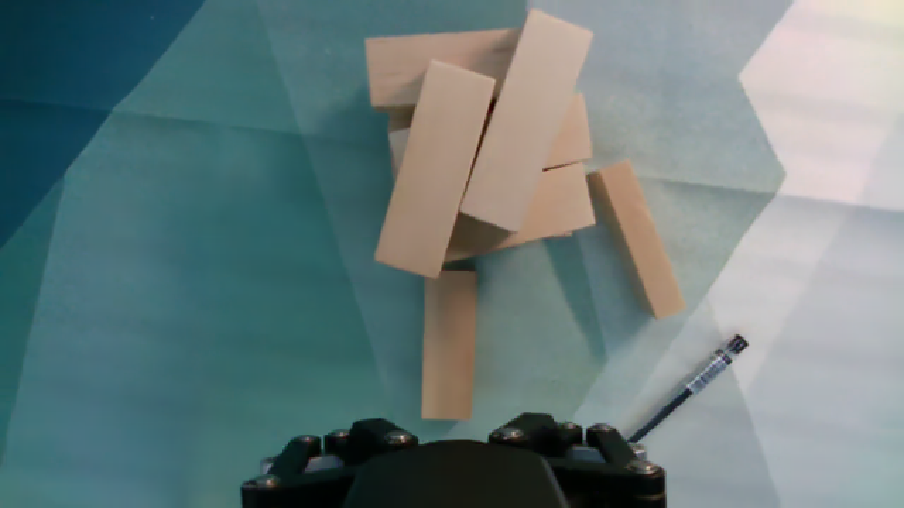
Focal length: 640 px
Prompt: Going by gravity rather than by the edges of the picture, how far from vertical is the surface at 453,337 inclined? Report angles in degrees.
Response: 87

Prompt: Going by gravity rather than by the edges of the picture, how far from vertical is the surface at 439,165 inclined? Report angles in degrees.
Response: 86

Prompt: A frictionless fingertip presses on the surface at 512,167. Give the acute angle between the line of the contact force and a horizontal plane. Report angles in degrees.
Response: 89

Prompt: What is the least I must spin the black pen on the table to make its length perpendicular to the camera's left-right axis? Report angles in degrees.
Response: 43

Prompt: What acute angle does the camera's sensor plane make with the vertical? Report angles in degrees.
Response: 81

